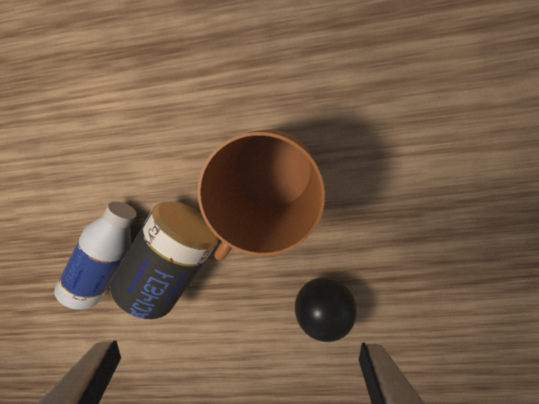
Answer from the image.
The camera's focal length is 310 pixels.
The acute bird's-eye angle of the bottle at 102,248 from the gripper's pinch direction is 57 deg.
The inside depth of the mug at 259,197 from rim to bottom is 0.105 m.
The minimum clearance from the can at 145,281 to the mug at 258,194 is 0.010 m.
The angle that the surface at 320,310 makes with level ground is 34 deg.
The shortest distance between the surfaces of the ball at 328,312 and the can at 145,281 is 0.104 m.
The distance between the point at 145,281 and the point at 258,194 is 0.144 m.
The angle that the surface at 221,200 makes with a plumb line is 3 deg.
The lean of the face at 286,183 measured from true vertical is 90 deg.
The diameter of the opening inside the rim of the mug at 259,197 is 0.090 m.
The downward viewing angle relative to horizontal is 72 deg.
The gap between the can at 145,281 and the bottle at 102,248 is 0.005 m.
